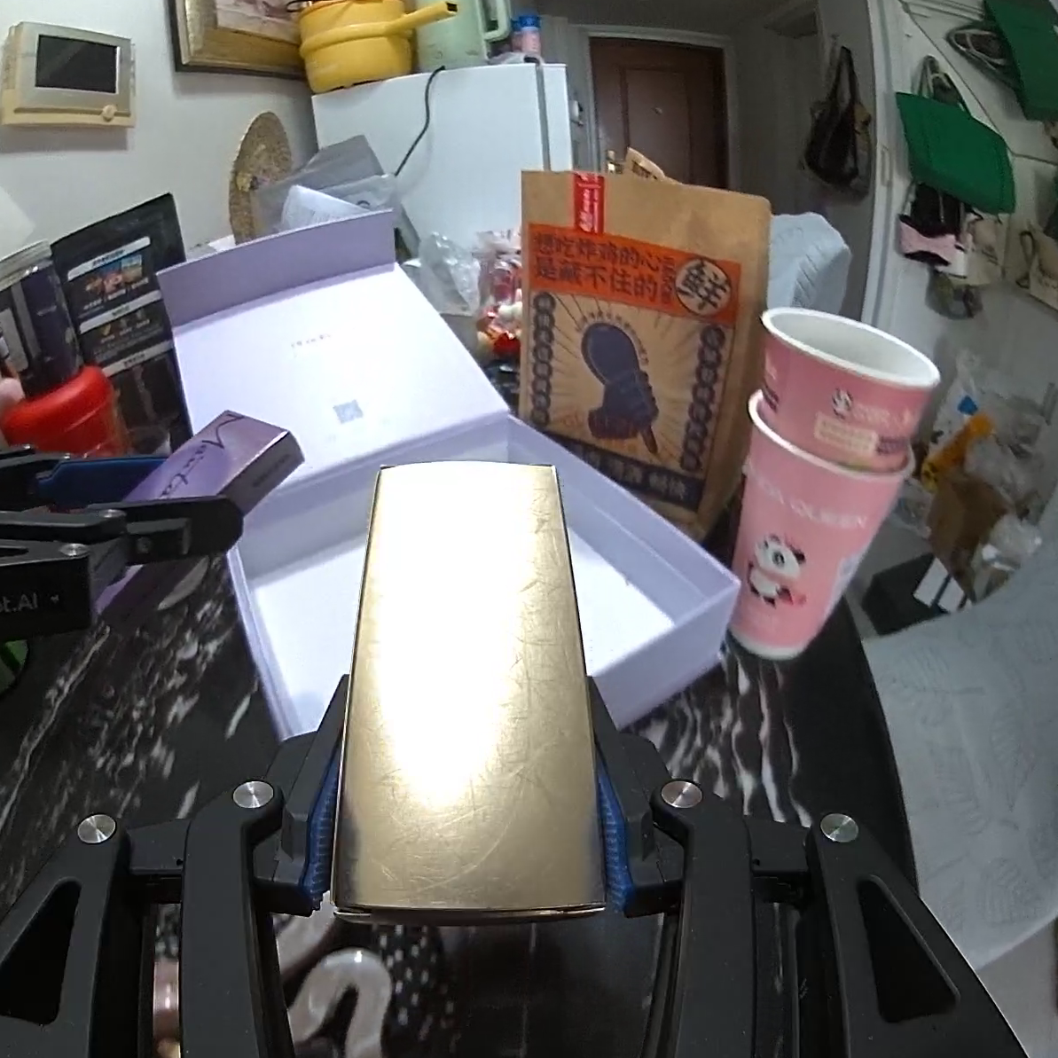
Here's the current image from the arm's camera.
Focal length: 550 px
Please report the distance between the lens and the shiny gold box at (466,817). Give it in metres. 0.081
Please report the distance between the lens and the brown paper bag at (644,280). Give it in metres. 0.276
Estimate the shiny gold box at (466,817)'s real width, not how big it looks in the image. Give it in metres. 0.043
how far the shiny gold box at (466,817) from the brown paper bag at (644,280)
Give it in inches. 11.6
